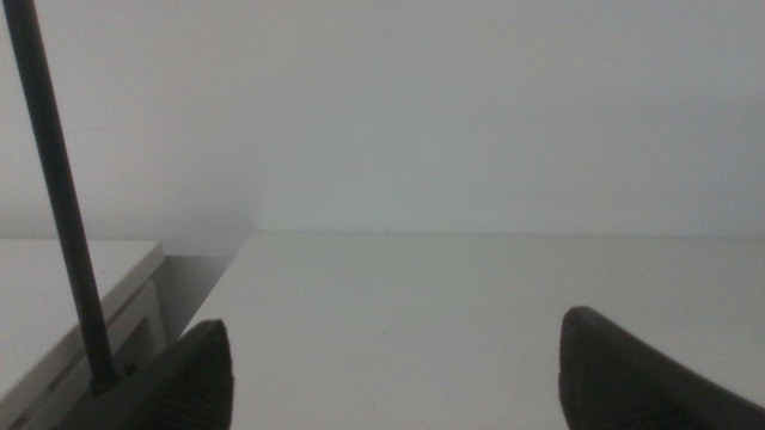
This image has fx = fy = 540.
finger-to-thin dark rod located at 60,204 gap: 381 millimetres.
